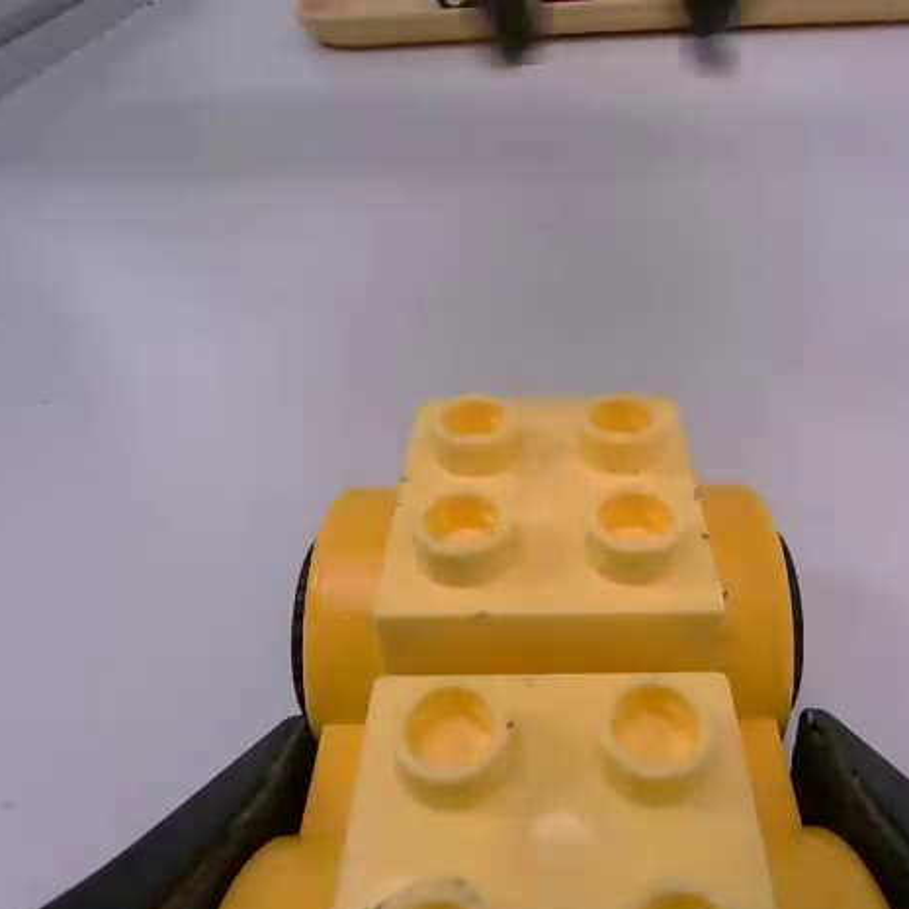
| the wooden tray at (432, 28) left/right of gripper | Left. |
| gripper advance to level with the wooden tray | 13.5 in. |
